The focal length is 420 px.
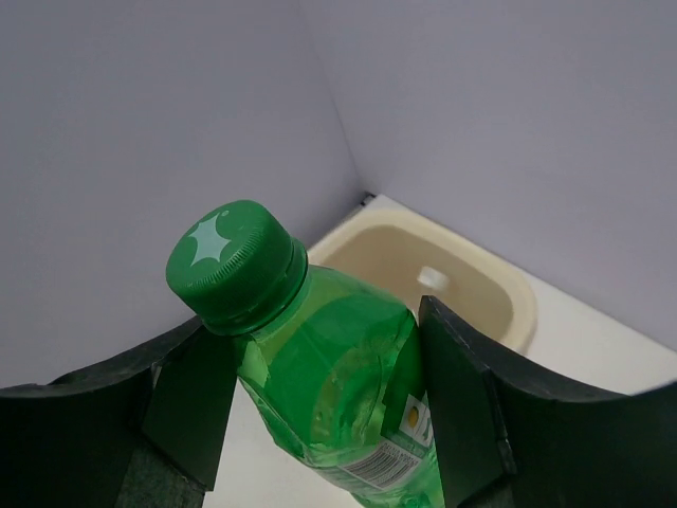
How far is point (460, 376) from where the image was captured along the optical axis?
9.1 cm

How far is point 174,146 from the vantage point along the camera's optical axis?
0.579 m

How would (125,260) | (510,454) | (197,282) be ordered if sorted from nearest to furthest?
(510,454) < (197,282) < (125,260)

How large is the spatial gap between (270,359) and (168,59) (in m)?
0.542

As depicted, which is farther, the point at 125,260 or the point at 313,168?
the point at 313,168

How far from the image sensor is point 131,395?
0.073m

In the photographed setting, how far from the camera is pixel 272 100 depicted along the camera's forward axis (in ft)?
2.103

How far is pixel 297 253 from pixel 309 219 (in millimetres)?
695

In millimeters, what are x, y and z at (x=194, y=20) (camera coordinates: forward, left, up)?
(524, 196, 294)

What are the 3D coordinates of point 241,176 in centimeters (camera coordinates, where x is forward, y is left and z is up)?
(66.8, 17.1, 12.0)

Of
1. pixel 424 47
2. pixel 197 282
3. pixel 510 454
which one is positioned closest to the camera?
pixel 510 454

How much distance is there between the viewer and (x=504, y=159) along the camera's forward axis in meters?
0.494

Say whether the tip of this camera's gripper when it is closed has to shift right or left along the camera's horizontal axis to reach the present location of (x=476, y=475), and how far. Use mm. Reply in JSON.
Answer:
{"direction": "right", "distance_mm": 31}

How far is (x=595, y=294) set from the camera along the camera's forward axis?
53.5 cm

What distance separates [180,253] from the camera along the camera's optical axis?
0.104m

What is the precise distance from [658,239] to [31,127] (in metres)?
0.685

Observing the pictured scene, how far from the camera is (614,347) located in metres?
0.518

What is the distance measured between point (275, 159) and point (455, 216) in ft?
1.015

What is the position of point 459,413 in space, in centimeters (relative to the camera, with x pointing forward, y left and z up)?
(9.2, -2.5, -3.6)

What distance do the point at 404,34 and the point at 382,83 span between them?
3.78 inches

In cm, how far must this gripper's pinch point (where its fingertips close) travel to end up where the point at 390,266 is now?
29.2

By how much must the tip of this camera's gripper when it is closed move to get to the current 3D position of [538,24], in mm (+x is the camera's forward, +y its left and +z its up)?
(203, -170, 213)

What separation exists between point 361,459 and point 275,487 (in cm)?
48.8

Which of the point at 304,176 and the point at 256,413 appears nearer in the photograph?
the point at 256,413

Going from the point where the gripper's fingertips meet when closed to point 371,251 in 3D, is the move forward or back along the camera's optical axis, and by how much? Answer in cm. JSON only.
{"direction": "forward", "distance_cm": 27.4}

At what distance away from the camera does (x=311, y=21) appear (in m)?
0.599

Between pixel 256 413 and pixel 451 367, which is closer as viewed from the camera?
pixel 451 367
